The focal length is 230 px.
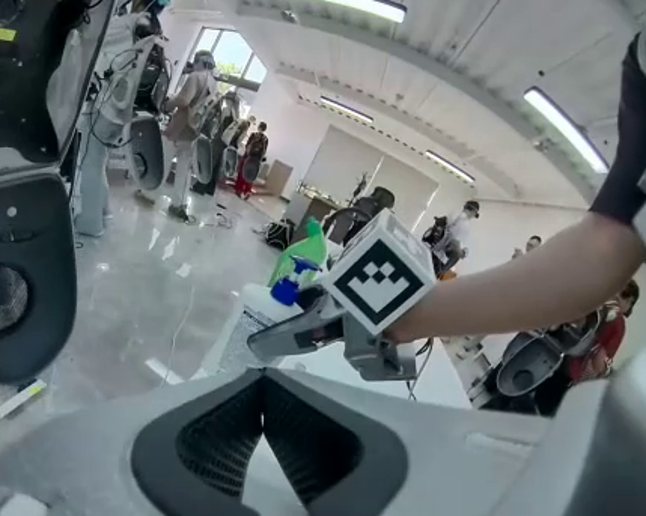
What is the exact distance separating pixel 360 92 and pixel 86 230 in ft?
17.758

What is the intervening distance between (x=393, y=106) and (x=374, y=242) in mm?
5509

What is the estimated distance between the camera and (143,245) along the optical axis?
1354 millimetres

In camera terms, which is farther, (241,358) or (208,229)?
(208,229)

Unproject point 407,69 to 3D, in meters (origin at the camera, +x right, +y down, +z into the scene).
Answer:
(1.432, -2.826, 2.930)

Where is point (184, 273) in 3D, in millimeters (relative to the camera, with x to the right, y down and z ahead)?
(-962, 109, 1393)

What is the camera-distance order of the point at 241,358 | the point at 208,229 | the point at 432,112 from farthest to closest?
1. the point at 432,112
2. the point at 208,229
3. the point at 241,358

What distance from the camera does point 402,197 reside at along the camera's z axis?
5795 mm

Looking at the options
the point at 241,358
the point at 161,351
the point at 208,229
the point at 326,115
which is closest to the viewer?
the point at 241,358

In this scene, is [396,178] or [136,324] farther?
[396,178]

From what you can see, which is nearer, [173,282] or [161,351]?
[161,351]

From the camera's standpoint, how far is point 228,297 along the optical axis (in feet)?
4.794

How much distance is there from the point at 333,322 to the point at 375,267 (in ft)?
0.228

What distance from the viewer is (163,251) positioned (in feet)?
4.732

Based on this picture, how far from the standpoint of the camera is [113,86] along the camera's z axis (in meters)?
0.675

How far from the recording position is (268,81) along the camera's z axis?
5.030 m

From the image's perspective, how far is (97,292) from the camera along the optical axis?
2.594 ft

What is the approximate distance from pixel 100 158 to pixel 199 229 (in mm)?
1294

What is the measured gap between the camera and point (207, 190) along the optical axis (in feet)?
10.622

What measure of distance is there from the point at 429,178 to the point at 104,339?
21.639ft

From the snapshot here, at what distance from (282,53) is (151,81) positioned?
444.1cm

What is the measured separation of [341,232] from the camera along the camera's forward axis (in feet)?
8.996

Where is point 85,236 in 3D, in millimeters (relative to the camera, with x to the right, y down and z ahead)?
(-1580, -151, 1006)
